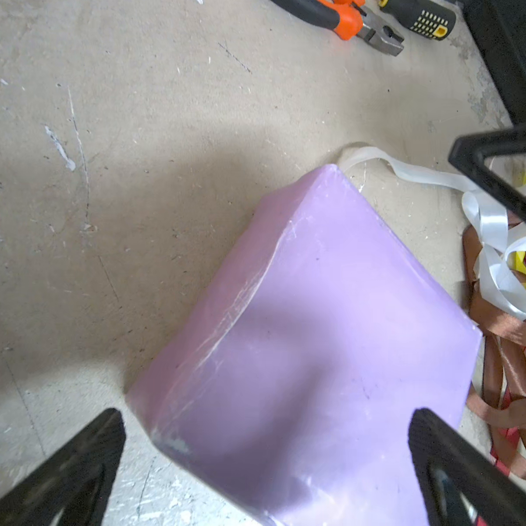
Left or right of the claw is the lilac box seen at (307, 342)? right
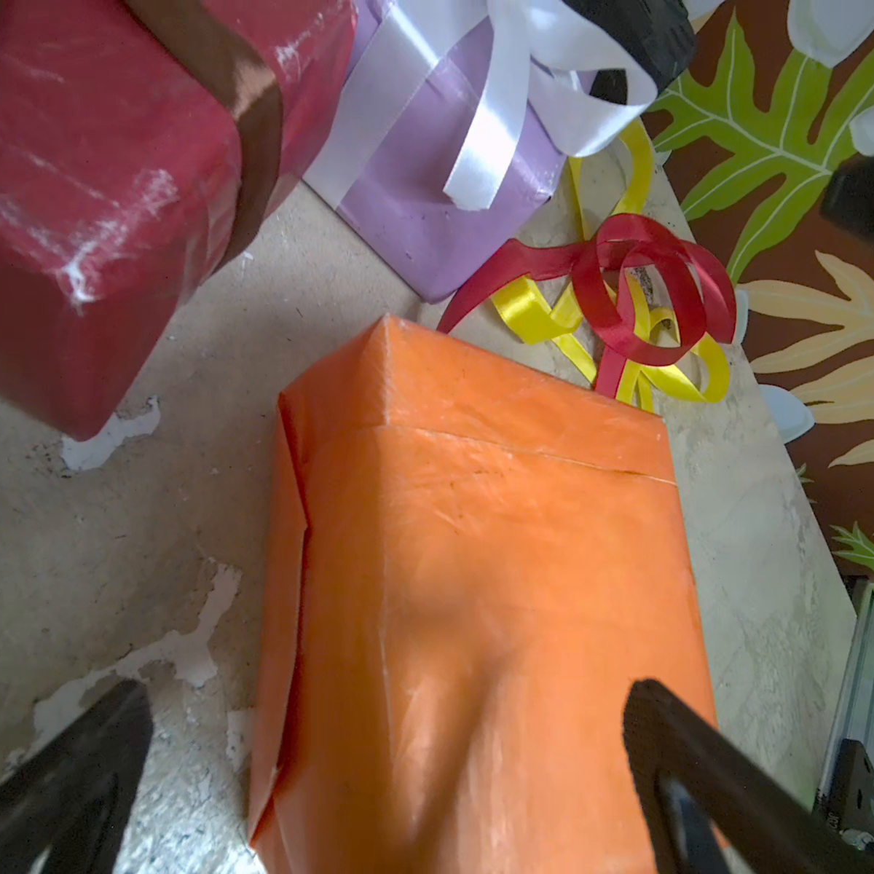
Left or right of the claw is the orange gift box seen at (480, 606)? right
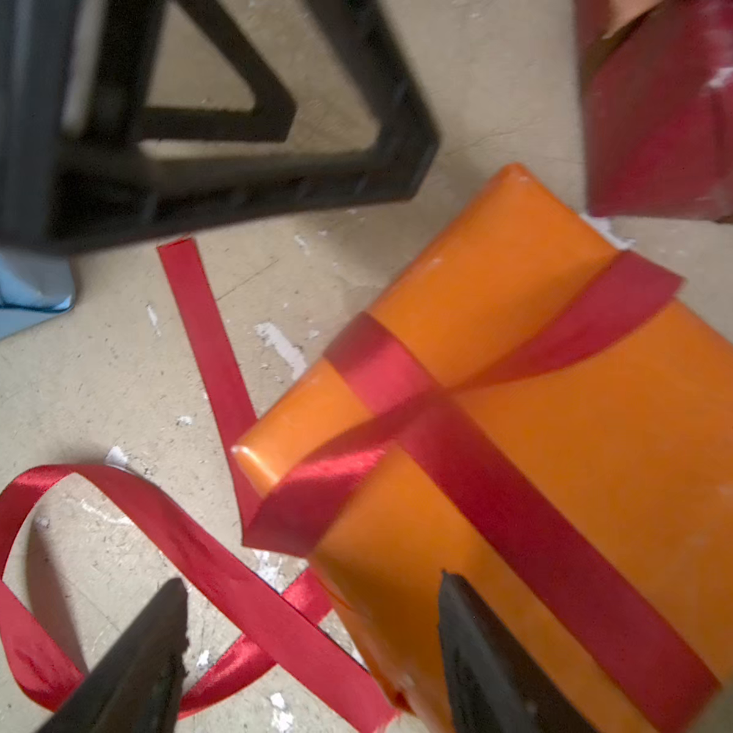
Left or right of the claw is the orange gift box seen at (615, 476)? right
